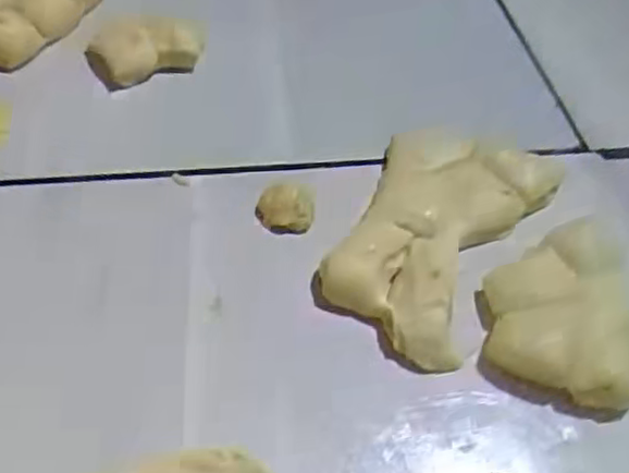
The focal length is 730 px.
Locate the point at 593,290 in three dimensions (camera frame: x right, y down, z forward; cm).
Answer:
(15.7, 3.0, 40.8)

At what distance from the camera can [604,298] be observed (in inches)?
15.90

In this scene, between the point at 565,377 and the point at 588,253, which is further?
the point at 588,253

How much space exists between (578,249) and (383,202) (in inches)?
4.68

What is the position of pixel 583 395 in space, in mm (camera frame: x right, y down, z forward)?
(138, 81, 370)

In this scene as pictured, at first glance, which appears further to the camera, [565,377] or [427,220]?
[427,220]

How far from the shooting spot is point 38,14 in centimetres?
52.2

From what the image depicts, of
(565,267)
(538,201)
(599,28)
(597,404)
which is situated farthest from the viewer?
(599,28)

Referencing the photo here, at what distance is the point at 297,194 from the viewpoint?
1.447ft

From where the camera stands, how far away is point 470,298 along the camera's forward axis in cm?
42.3

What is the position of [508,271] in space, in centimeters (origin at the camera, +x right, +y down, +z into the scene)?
(11.4, 2.1, 42.5)

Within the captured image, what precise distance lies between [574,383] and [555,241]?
96mm

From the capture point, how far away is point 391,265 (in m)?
0.414

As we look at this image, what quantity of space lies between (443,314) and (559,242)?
9.8cm

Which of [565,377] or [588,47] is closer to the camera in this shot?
[565,377]

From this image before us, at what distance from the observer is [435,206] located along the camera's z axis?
17.18 inches

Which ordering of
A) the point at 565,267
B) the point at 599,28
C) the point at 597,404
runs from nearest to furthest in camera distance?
1. the point at 597,404
2. the point at 565,267
3. the point at 599,28

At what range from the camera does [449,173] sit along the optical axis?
45.5 cm

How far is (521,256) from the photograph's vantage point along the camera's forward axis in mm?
433

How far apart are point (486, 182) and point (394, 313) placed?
0.388 feet

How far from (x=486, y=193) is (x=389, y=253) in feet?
0.261

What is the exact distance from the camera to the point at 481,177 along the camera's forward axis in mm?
458

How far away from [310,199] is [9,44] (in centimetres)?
25.4
